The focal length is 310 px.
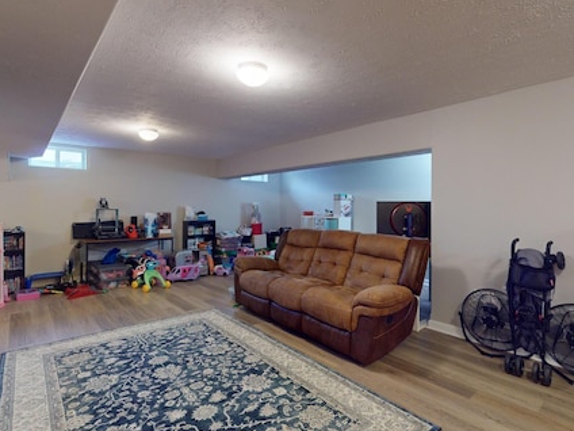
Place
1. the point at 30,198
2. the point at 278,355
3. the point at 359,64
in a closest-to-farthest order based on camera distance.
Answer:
the point at 359,64 → the point at 278,355 → the point at 30,198

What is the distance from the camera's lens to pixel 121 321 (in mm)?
3430

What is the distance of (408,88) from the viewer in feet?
8.42

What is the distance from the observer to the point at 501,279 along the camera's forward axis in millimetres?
2721

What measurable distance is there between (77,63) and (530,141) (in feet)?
10.9

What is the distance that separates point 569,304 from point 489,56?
1945 mm

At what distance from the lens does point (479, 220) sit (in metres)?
2.85

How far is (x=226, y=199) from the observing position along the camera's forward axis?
6864 millimetres

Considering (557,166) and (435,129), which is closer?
(557,166)

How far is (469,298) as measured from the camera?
273 centimetres

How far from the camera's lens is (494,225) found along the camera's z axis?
276 centimetres

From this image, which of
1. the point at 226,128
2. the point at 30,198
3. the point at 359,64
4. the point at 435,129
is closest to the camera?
the point at 359,64

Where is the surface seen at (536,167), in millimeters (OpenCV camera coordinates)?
(2112, -410, 2510)

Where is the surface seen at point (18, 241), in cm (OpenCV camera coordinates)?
(-375, 36, 448)

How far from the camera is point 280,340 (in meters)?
2.93

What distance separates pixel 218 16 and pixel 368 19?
81cm

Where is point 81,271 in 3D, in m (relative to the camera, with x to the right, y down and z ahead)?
(-3.29, 0.89, 5.13)

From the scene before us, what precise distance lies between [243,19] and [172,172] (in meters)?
4.87

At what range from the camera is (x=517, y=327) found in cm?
236

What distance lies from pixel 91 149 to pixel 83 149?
112 mm

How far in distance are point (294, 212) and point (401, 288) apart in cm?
490

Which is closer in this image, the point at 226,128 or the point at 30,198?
the point at 226,128

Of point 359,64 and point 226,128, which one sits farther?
point 226,128
